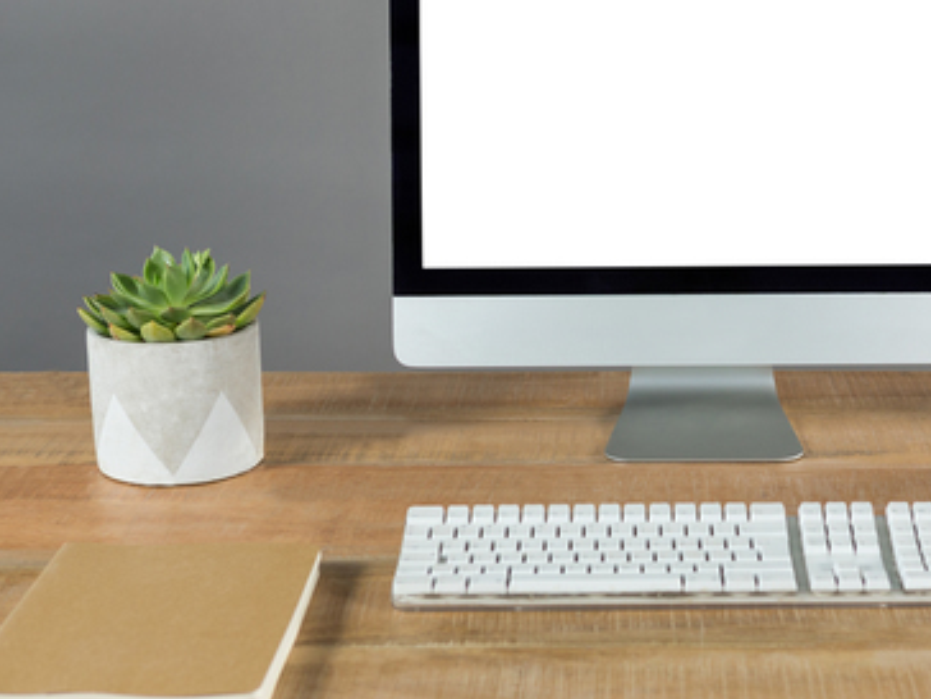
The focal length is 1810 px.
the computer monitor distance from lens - 157 centimetres
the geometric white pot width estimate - 14 centimetres
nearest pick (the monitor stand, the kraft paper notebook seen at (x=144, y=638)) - the kraft paper notebook
